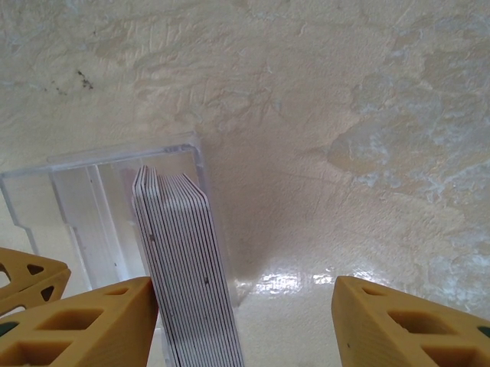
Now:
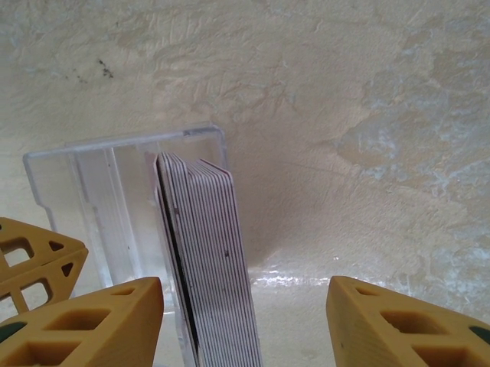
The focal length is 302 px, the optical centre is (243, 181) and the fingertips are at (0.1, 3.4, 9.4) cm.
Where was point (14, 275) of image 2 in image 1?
out of view
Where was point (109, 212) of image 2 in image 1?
[92, 229]
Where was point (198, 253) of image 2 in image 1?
[177, 281]
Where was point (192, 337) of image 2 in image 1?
[177, 364]
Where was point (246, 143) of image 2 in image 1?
[233, 152]
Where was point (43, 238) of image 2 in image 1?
[20, 262]
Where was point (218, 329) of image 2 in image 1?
[201, 358]
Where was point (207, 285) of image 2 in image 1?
[188, 314]
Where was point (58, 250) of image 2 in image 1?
[37, 273]
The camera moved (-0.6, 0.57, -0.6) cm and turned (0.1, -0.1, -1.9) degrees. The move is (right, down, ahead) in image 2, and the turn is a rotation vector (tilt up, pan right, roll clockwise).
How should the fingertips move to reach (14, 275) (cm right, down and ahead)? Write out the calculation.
Match in image 1: out of view, so can't triangulate
Depth by eye ≈ 11.6 cm
Right of the camera = (x - centre x) · depth / focal length = (14 - 243) · 11.6 / 302 = -8.8 cm
Down from the camera = (y - centre y) · depth / focal length = (275 - 181) · 11.6 / 302 = 3.6 cm
From the fingertips = (right, down, depth) - fingertips = (-8.8, 3.6, 11.6) - (0.1, 3.4, 9.4) = (-8.9, 0.2, 2.2) cm
Would closing now pinch that exact spot? no
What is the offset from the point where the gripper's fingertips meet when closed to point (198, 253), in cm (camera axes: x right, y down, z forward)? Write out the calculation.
Match in image 1: (177, 281)
Lens distortion: small
With the camera's turn undone = (177, 281) rotated by (-0.1, 0.1, 1.9) degrees = (174, 279)
Disparity in y = 279 - 253 = 26 px
Pixels from centre = 279 - 181 = 98 px
Depth = (focal length · move down - pixels from centre · move ahead) / disparity = (302 · 0.57 - 98 · (-0.6)) / 26 = (172.14 - (-58.8)) / 26 = 230.94 / 26 = 8.9 cm
Right of the camera = (x - centre x) · depth / focal length = (198 - 243) · 8.9 / 302 = -1.3 cm
Down from the camera = (y - centre y) · depth / focal length = (253 - 181) · 8.9 / 302 = 2.1 cm
From the fingertips = (right, down, depth) - fingertips = (-1.3, 2.1, 8.9) - (0.1, 3.4, 9.4) = (-1.4, -1.3, -0.5) cm
Would closing now pinch that exact spot? maybe
